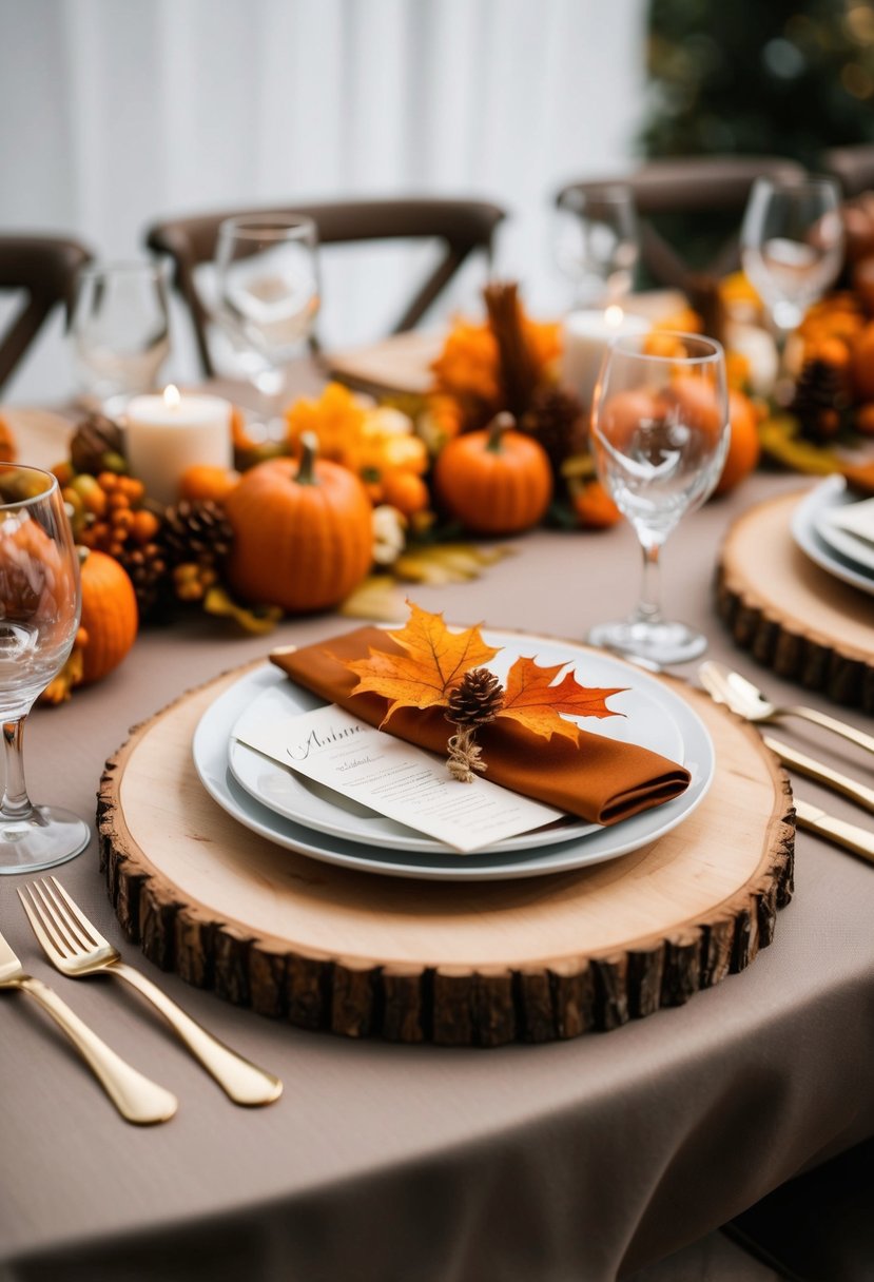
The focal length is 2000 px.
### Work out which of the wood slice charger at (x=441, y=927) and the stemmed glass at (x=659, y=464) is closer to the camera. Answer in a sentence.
I'd say the wood slice charger.

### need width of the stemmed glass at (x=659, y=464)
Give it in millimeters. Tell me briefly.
Around 83 millimeters, I'd say.

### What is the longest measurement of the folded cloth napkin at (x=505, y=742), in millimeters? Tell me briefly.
Roughly 220 millimeters at its longest.

